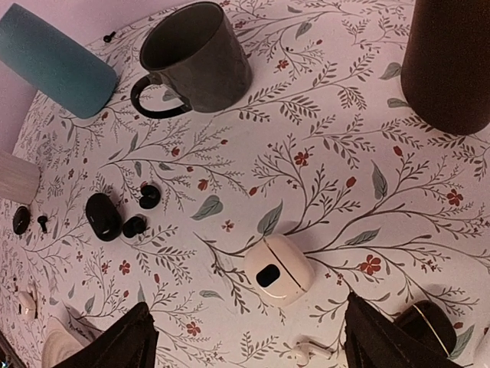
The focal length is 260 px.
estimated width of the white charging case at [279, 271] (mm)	43
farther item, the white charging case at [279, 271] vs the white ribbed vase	white ribbed vase
